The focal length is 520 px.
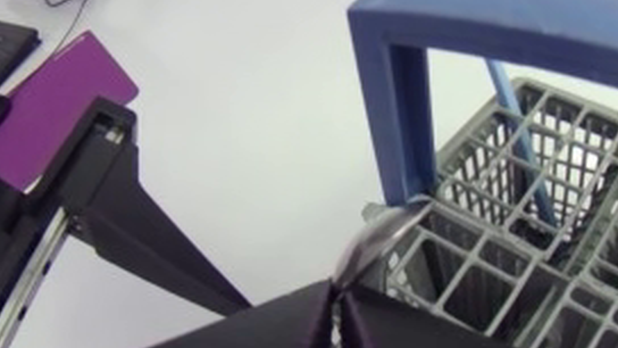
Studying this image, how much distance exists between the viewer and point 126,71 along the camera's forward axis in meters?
0.56

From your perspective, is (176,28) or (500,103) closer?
(500,103)

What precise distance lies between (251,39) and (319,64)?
0.10m

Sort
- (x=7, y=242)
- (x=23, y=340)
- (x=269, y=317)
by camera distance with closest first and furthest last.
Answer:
(x=269, y=317) < (x=7, y=242) < (x=23, y=340)

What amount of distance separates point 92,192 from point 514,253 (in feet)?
0.47

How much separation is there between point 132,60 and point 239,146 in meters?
0.24

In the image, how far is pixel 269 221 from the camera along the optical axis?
1.153 ft

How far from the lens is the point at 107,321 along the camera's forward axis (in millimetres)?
340

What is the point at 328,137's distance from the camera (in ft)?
1.26

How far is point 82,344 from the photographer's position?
333 millimetres

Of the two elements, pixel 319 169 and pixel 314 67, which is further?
pixel 314 67

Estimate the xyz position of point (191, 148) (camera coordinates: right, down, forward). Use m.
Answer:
(-0.099, -0.021, 0.428)

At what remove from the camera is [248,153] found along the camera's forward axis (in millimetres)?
402

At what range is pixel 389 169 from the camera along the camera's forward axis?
0.16 meters

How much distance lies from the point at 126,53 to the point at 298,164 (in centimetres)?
33.0

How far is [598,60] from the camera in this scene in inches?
2.72

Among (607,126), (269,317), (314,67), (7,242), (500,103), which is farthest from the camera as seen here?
(314,67)

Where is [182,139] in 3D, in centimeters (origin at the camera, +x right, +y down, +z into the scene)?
(-11.0, -2.9, 44.0)

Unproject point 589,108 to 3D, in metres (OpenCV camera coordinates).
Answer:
(0.107, -0.025, 0.175)

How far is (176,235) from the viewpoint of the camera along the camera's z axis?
0.18 metres

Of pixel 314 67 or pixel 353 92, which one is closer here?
pixel 353 92

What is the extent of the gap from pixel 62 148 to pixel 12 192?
3.4cm

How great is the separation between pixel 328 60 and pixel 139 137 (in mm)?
187
